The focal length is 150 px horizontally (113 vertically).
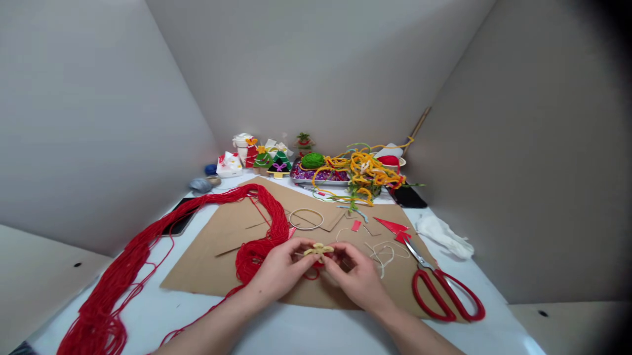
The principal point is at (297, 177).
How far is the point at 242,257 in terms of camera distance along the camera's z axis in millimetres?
317

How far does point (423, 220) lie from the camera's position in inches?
16.25

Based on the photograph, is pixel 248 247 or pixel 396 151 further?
pixel 396 151

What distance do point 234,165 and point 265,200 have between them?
0.855 feet

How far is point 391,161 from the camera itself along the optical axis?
0.55m

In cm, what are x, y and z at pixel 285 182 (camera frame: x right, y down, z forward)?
(-4.4, 2.3, 58.8)

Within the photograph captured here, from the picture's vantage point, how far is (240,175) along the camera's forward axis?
62.5 cm

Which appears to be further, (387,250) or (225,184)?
(225,184)

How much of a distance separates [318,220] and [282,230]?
102mm

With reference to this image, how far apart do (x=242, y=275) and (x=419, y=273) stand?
343 millimetres

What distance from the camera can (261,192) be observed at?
48.9 centimetres

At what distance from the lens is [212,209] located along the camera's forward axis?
467 mm

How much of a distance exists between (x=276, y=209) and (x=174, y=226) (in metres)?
0.28

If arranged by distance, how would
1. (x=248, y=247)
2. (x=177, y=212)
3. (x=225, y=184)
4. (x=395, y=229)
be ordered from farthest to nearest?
1. (x=225, y=184)
2. (x=177, y=212)
3. (x=395, y=229)
4. (x=248, y=247)

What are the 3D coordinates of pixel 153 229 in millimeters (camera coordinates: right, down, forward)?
(-361, 173, 386)

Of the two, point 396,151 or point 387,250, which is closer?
point 387,250

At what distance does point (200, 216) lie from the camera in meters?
0.45

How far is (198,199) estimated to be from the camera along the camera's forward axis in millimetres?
468

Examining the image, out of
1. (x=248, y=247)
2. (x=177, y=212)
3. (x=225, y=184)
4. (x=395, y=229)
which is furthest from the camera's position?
(x=225, y=184)

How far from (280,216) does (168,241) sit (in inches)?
11.42

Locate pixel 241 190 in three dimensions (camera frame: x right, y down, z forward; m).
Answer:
(-0.184, 0.059, 0.510)

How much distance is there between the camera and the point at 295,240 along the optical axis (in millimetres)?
267

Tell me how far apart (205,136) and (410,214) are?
0.76 m
